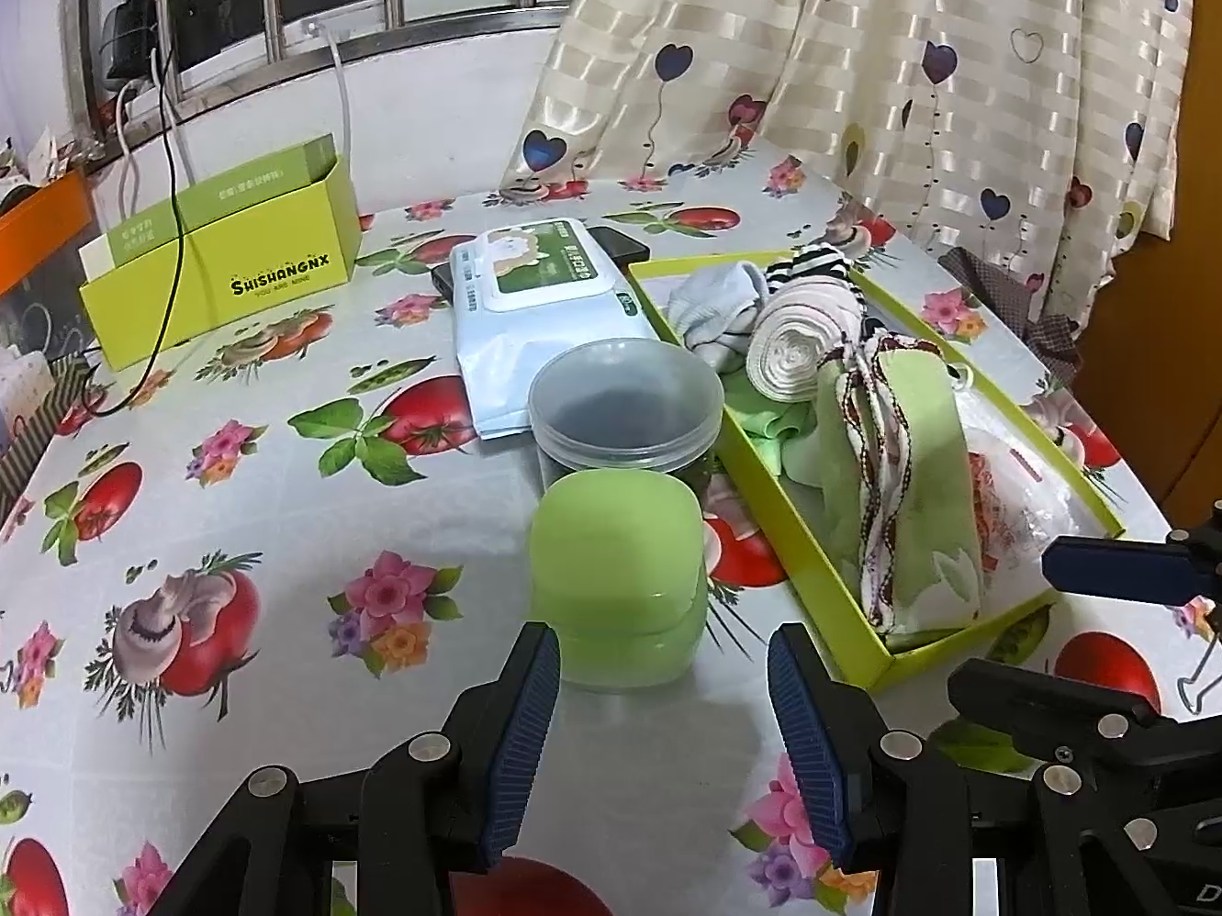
Suppose the planner flips the frame vertically. Which side, left or right, holds the white cloth at 812,316?
a: right b: left
a

If the green jar and the wipes pack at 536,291 swapped places, would the green jar look smaller to the camera afterward?
a: no b: yes
b

A crop window starts centred on the image; to move it farther from the yellow-green box at 282,249, should it slide left or right?
a: right b: left
a

